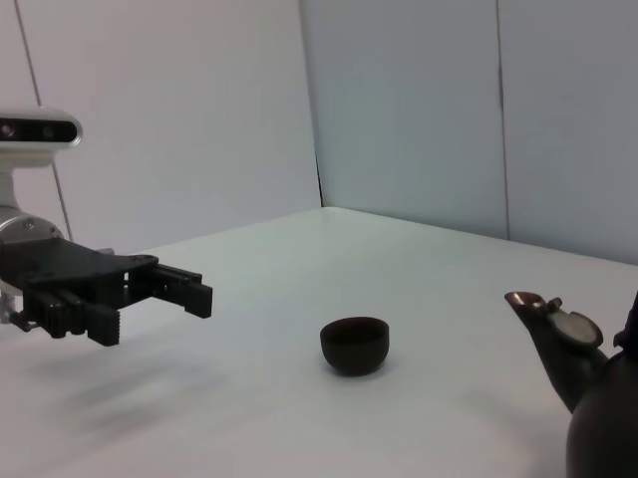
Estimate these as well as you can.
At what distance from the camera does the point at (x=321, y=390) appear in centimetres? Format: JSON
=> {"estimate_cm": 41.9}
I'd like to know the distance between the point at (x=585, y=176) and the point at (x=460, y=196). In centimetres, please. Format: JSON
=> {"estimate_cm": 18.1}
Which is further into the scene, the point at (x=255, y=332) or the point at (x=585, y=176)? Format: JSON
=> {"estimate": "point at (x=585, y=176)"}
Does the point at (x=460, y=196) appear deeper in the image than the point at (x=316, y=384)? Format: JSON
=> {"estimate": true}
